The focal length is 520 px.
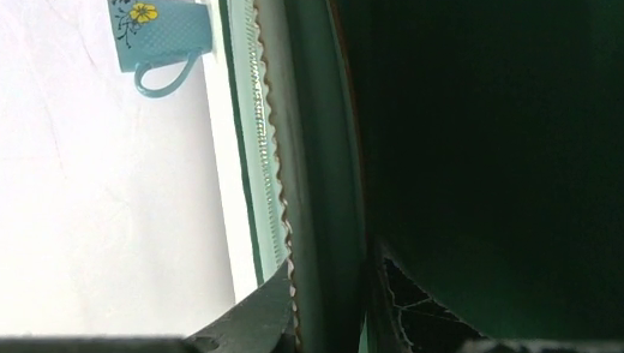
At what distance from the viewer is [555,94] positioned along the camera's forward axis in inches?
4.10

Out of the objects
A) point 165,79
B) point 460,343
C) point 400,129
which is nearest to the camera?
point 460,343

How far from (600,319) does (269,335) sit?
0.070 m

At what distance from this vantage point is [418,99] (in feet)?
0.515

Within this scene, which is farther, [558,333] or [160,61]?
[160,61]

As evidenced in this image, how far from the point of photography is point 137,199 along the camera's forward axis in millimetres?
763

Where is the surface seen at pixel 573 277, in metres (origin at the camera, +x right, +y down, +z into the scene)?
(0.056, 0.022, 0.107)

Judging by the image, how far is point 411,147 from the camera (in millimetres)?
166

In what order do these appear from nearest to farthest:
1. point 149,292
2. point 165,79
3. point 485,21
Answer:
point 485,21 < point 165,79 < point 149,292

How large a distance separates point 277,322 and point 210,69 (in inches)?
24.60

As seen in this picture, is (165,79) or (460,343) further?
(165,79)

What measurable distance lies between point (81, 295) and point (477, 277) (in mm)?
749

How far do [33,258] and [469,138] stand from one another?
748 mm

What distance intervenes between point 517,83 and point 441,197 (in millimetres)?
48

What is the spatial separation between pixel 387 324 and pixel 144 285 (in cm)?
77.0

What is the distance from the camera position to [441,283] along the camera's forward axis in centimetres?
16.1

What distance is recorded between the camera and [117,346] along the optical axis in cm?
3.5

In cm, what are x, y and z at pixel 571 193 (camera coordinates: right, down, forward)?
(5.4, 0.4, 10.4)

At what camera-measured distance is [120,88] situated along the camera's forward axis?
0.719 m

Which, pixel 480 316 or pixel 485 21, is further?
pixel 480 316

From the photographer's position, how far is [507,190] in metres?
0.124

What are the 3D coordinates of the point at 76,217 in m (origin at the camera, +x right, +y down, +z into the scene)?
(-0.326, 0.058, 0.742)

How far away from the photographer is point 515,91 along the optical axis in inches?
4.56
